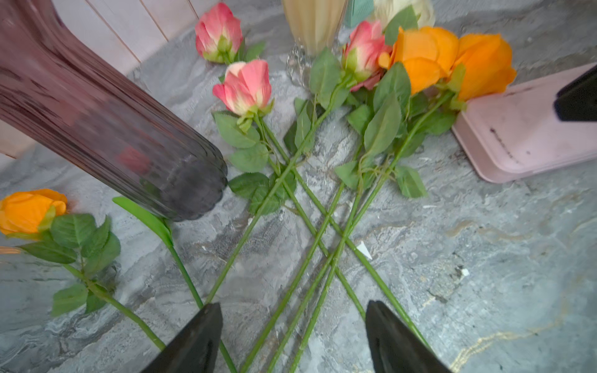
> How much should the hand move up or down, in its own frame, to line up with the pink rose at x=218, y=31, in inches? Answer in a sentence.
That's 5.6 in up, gripper frame.
> Report the horizontal and vertical correction that brings the gripper in line with the orange rose at x=426, y=48. Measure in inches. Answer in a sentence.
It needs 5.2 in to the right and 4.4 in up.
> State whether the pink rose at x=218, y=31 appears left or right of the gripper. Answer in a sentence.
For the pink rose at x=218, y=31, it's left.
> How far is the green stem at x=102, y=294 from the end of the gripper fingers, in inches? Answer in a sentence.
The gap is 10.2 in.
> How far forward of the tool tip is the pink rose at x=218, y=31, along the tool axis, in inches? Tell me briefly.
Around 11.9 in to go.
> How far ahead, along the approach direction, is the orange rose at x=426, y=48 from the gripper fingers, in inches? Tell me briefly.
About 7.2 in, forward only.
